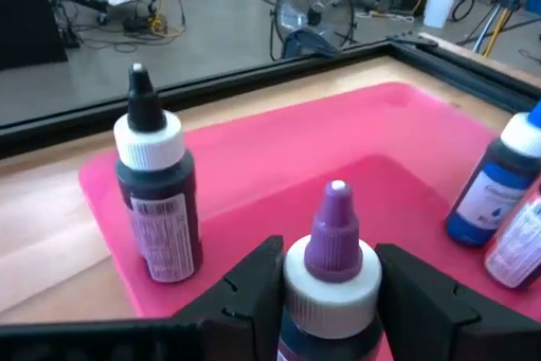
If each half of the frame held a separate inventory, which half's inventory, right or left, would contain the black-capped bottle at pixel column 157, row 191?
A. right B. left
B

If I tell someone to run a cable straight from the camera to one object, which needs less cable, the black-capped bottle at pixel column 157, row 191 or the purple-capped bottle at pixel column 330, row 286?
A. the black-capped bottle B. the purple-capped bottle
B

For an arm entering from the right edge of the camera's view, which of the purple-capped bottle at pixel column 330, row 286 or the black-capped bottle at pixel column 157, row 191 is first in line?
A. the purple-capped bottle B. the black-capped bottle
A

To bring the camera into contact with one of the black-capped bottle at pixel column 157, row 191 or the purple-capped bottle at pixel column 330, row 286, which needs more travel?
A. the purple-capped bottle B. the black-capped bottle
B

